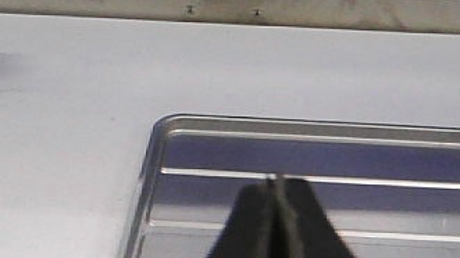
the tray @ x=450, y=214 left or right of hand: right
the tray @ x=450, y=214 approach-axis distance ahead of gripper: 23.1cm
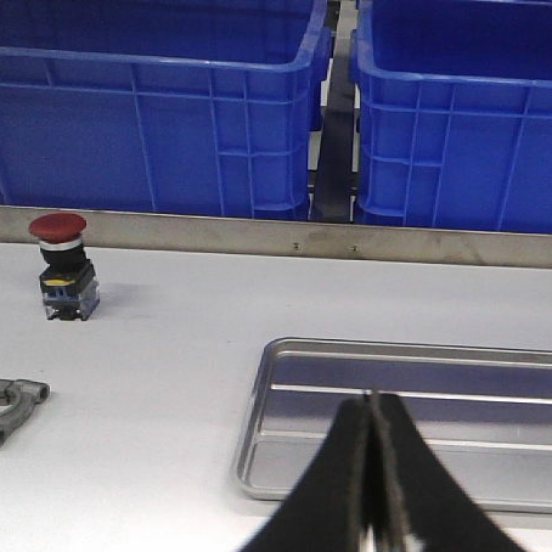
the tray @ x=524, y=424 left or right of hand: right
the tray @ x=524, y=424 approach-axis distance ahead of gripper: 23.2cm
